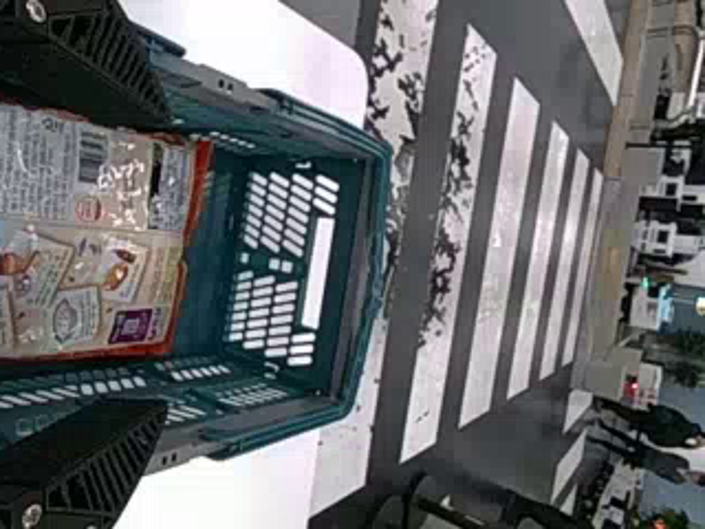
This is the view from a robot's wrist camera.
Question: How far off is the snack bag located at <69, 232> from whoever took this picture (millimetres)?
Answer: Roughly 280 mm.

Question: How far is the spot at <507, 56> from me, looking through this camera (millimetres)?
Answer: It's 2803 mm away.

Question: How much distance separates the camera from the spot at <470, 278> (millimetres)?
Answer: Estimated at 2856 mm.

